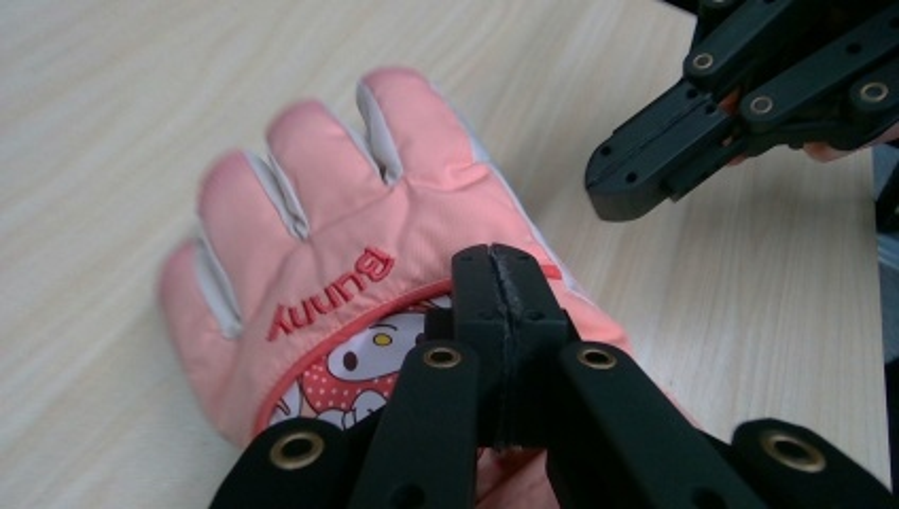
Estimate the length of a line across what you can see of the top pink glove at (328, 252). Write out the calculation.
Real span ≈ 10.9 cm
Opposite edges: (162, 294), (520, 205)
Span in pixels = √((520 - 162)² + (294 - 205)²) = 369 px
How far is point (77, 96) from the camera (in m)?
0.217
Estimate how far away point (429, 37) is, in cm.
28.4
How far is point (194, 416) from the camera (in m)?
0.156
